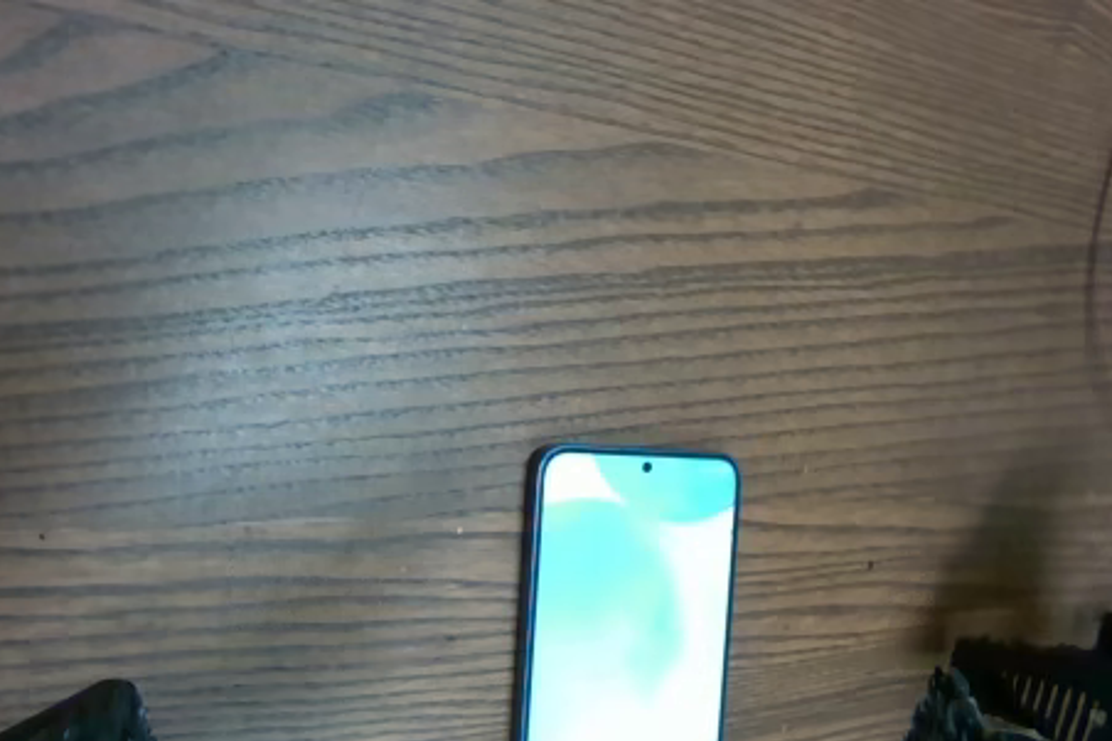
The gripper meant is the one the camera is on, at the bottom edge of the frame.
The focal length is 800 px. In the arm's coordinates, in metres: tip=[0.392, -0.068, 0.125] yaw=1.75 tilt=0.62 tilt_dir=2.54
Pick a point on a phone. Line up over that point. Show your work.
Phone: at (631, 513)
Going straight down, the gripper lands at: (314, 558)
Error right in the image ≈ 0.095 m
Error up in the image ≈ 0.009 m
Image right, in the arm's axes = (cos(yaw), sin(yaw)) = (cos(1.75), sin(1.75)) = (-0.178, 0.984)
Image up, in the arm's axes = (-sin(yaw), cos(yaw)) = (-0.984, -0.178)
Move = error right × image right + error up × image up = 0.095 × (-0.178, 0.984) + 0.009 × (-0.984, -0.178) = (-0.026, 0.092) m
New position = tip + move = (0.392, -0.068) + (-0.026, 0.092) = (0.366, 0.024) m
Distance to move = √((-0.026)² + 0.092²) = 0.096 m
Already lined up (within 0.02 m)? 0.096 ≥ 0.02, so no
